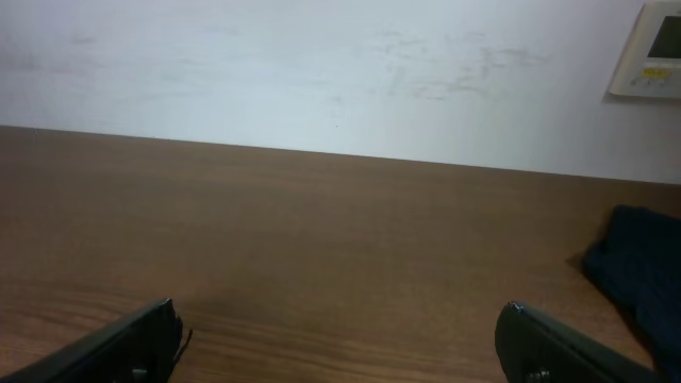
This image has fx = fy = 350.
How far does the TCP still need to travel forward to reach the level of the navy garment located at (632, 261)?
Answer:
Approx. 22.5 cm.
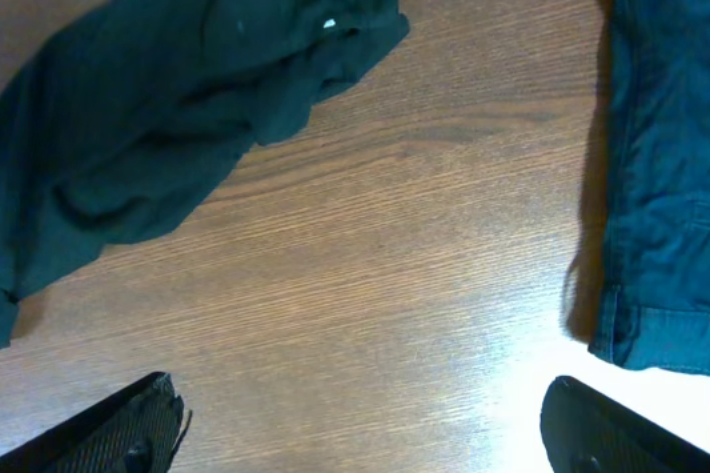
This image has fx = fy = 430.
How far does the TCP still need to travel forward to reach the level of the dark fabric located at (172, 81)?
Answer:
Approx. 21.7 cm.
